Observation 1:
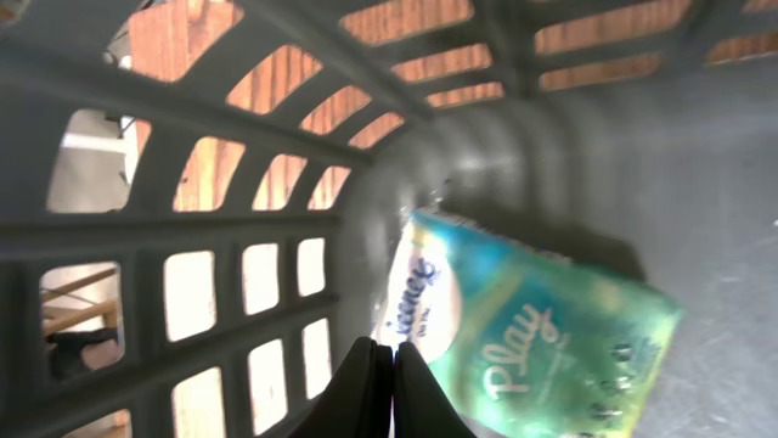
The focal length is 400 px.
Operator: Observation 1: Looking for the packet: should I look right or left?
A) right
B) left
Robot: A
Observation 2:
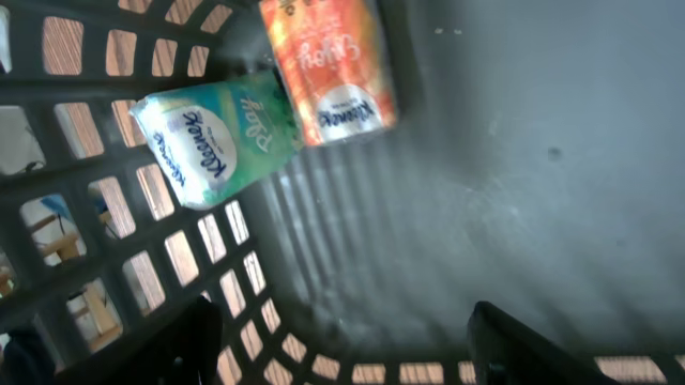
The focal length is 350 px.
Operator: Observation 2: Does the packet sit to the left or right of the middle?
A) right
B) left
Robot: B
